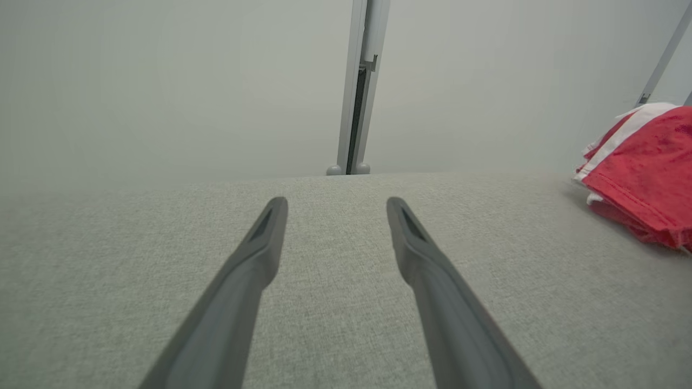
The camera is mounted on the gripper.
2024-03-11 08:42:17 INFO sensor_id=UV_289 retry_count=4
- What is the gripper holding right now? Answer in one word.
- Nothing
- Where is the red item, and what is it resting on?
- The red and white cloth is resting on the grey surface, at the right side of the view.
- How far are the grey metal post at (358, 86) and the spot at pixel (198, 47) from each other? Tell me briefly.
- roughly 337 mm
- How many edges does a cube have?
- Twelve edges
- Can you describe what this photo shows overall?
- Two dark grey gripper fingers reach out over a flat, grey, speckled surface. A folded red and white cloth lies at the right edge. Behind the surface are pale panels and grey metal posts.
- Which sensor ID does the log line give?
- The sensor ID in the log line is UV_289.
